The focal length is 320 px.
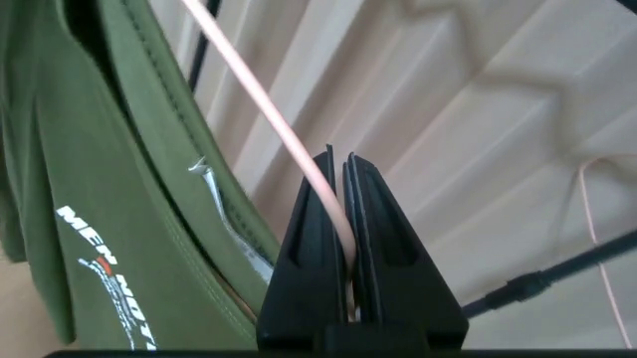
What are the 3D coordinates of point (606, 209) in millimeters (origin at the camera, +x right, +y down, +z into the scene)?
(477, 49, 525)

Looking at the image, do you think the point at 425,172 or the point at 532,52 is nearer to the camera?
the point at 532,52

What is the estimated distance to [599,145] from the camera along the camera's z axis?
1.597ft

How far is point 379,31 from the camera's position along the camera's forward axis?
572 millimetres

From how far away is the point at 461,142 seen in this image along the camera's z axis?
1.974ft

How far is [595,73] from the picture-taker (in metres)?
0.459

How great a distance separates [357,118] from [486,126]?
0.249 m

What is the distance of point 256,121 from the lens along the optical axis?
32.52 inches

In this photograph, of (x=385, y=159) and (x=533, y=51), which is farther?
(x=385, y=159)

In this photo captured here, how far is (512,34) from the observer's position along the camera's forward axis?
478 mm

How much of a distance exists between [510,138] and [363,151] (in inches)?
11.22

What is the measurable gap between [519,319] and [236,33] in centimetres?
95.0

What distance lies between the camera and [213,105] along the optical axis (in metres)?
0.974

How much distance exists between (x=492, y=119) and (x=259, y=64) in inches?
19.89

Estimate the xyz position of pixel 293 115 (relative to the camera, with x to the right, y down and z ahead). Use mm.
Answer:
(-60, -156, 781)

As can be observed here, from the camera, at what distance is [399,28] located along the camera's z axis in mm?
559

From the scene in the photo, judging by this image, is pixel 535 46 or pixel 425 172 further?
pixel 425 172

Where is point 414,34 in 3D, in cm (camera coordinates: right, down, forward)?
(17.0, -25.7, 56.3)

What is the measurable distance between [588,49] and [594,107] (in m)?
0.086

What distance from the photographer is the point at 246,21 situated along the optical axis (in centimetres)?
76.0

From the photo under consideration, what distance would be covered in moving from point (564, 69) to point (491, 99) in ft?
0.345
